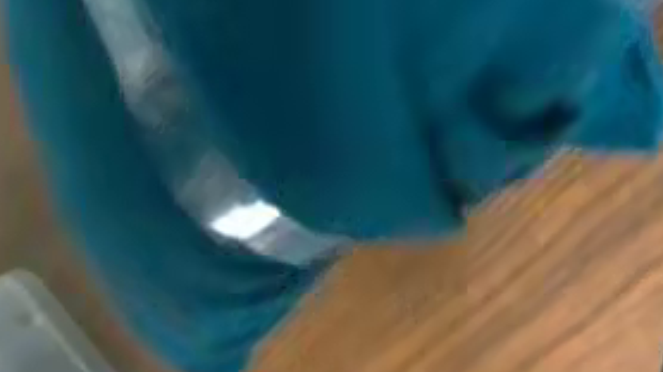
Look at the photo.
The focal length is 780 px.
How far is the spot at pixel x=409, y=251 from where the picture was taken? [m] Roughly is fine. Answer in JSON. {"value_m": 0.22}
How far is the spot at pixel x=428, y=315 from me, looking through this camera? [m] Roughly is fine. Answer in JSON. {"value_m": 0.23}
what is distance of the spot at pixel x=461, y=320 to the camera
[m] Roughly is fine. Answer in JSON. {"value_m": 0.22}
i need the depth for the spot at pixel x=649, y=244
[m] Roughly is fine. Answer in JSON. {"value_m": 0.19}
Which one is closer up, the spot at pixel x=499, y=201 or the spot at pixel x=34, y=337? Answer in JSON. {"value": "spot at pixel x=499, y=201"}
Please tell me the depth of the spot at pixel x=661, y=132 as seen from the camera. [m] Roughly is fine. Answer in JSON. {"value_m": 0.18}
